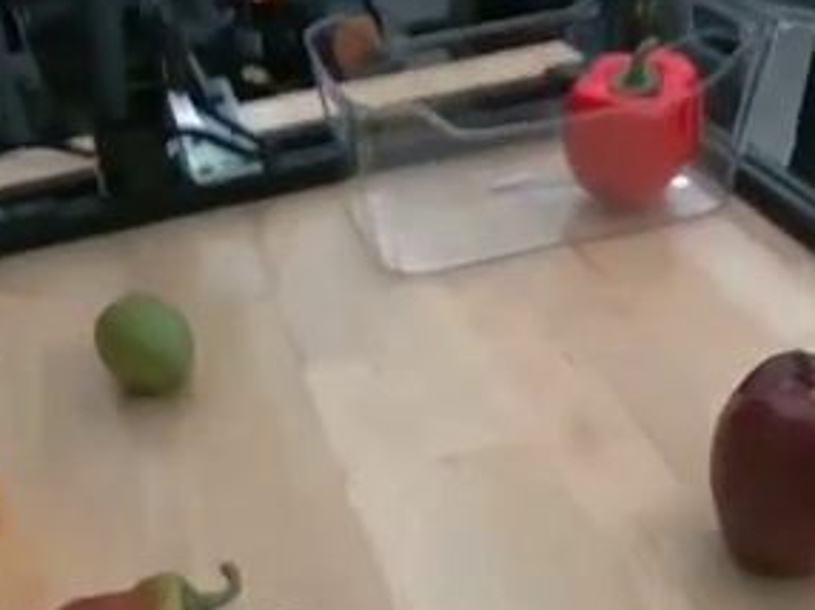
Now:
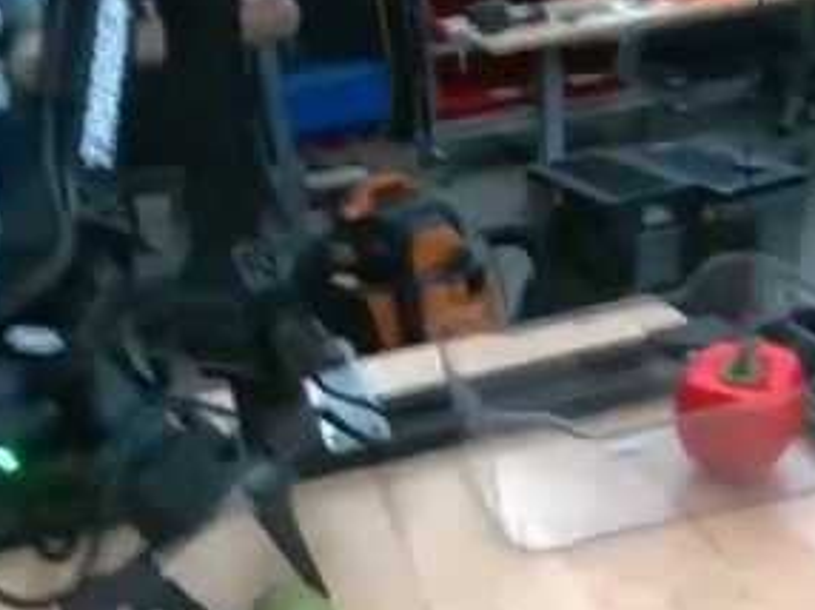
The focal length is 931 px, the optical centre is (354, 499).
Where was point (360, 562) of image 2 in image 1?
[224, 294]
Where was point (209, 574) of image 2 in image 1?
[63, 309]
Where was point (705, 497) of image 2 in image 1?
[591, 225]
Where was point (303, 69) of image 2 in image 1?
out of view
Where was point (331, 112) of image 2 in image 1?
out of view
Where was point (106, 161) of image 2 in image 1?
out of view
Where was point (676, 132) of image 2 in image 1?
out of view
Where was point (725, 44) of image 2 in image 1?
out of view
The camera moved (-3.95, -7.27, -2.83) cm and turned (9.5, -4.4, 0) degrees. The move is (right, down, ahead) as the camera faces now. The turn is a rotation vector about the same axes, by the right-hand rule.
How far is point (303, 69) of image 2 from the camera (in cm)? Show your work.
In image 1: out of view, so can't triangulate
Depth by eye ≈ 380.7 cm
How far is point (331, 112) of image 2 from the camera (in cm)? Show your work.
In image 1: out of view, so can't triangulate
Depth by eye ≈ 377.0 cm
